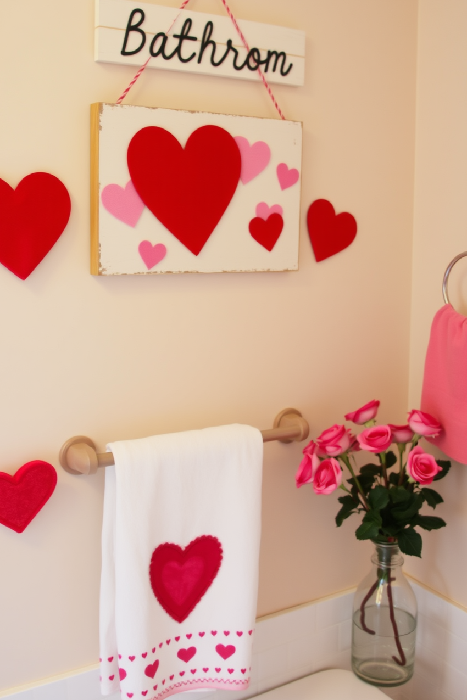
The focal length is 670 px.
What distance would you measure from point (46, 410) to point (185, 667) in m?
0.47

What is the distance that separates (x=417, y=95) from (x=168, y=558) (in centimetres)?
99

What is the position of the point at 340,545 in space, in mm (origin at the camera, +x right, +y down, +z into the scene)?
(219, 399, 1377)

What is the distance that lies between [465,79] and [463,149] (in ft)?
0.41

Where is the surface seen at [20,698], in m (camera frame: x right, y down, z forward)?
(-0.33, 0.54, 1.04)

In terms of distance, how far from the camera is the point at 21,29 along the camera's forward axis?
926 millimetres

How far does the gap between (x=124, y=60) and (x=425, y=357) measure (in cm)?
77

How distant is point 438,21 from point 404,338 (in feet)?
2.00

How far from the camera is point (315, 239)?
48.4 inches

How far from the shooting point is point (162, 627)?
1045 millimetres

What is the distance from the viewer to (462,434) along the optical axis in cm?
115

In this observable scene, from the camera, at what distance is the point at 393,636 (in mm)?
1308

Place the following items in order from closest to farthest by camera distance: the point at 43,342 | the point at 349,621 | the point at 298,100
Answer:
the point at 43,342 → the point at 298,100 → the point at 349,621

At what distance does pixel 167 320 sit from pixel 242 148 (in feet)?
1.02

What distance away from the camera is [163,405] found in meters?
1.12

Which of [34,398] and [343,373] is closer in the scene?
[34,398]

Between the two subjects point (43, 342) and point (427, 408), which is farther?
point (427, 408)

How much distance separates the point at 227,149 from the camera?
1.08 m

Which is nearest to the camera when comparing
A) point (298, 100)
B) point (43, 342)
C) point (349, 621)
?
point (43, 342)

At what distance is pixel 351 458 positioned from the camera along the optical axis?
4.52ft

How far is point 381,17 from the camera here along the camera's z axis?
4.12 ft

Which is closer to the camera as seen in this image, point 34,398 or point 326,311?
point 34,398

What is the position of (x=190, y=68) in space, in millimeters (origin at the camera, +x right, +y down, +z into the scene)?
(-68, -444, 1055)
